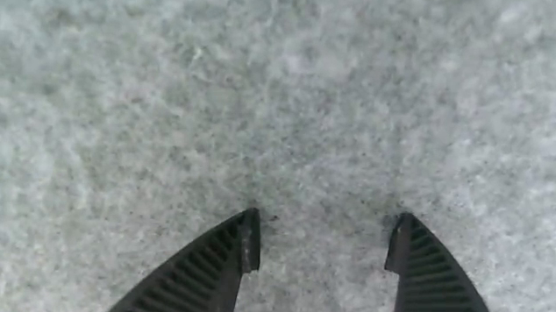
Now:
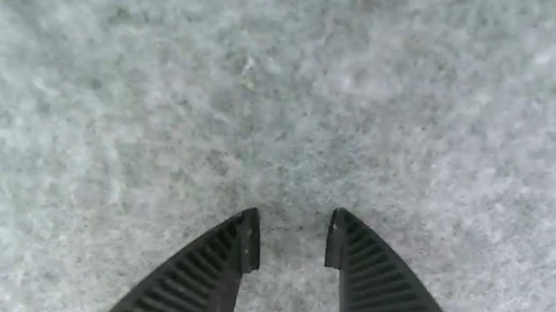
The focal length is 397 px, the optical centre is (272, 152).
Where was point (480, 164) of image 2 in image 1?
[453, 135]
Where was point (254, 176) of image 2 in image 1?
[220, 169]
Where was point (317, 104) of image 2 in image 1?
[274, 89]
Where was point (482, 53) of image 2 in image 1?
[443, 17]
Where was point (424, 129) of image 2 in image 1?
[388, 104]
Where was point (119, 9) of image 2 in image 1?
[60, 11]
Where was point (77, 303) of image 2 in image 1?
[61, 310]
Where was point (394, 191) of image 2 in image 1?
[366, 172]
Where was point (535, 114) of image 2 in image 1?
[508, 76]
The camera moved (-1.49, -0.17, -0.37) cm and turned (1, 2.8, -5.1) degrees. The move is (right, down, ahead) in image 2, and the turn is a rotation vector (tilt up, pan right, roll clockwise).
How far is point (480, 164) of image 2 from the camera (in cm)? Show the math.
In image 1: (453, 135)
Lens distortion: small
Corrected for the turn = (453, 135) rotated by (-1, -2.8, 5.1) degrees = (431, 157)
Parallax in x = 431 − 480 = -49 px
Pixels from centre = 431 − 272 = 159 px
Depth = (focal length × move right − pixels from centre × move ahead) / parallax = (397 × (-1.49) − 159 × (-0.37)) / (-49) = (-591.53 − (-58.83)) / (-49) = -532.7 / (-49) = 10.9 cm
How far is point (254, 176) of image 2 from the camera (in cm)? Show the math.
In image 1: (220, 169)
Lens distortion: small
Corrected for the turn = (220, 169) rotated by (-1, -2.8, 5.1) degrees = (198, 170)
Parallax in x = 198 − 254 = -56 px
Pixels from centre = 198 − 272 = -74 px
Depth = (focal length × move right − pixels from centre × move ahead) / parallax = (397 × (-1.49) − (-74) × (-0.37)) / (-56) = (-591.53 − 27.38) / (-56) = -618.91 / (-56) = 11.1 cm
